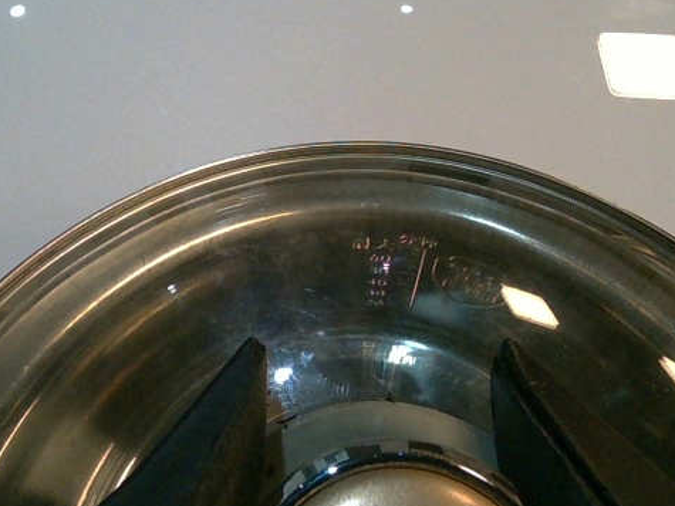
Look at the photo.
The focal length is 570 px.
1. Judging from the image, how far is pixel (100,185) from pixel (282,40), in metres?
0.172 meters
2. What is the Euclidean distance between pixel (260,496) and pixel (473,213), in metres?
That's roughly 0.118 meters.
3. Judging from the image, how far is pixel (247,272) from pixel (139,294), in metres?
I'd say 0.033 meters.
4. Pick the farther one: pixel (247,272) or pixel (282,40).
Pixel (282,40) is the more distant one.
